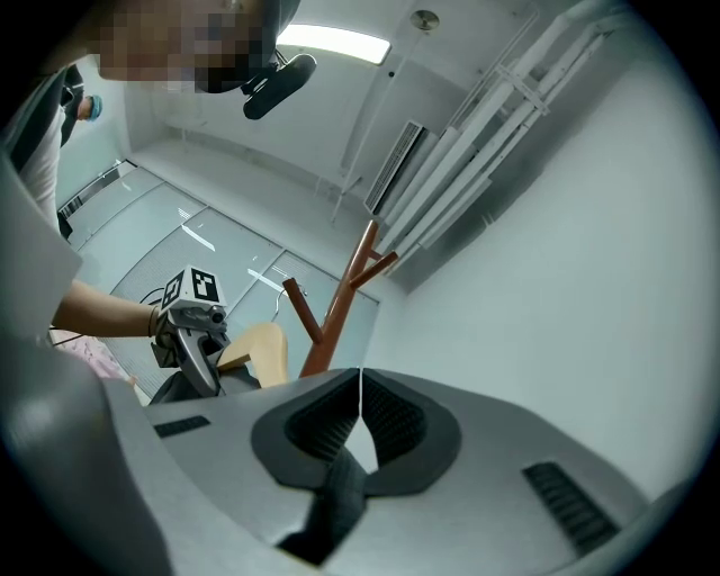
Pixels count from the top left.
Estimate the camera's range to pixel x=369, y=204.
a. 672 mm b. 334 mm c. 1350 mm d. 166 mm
c
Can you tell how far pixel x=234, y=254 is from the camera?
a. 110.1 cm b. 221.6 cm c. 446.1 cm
a
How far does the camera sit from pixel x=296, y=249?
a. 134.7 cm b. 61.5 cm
a
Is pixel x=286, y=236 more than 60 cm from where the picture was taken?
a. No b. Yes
b
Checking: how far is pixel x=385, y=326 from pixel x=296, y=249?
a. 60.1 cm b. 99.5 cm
b
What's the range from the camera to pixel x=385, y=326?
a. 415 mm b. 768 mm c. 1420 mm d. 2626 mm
c
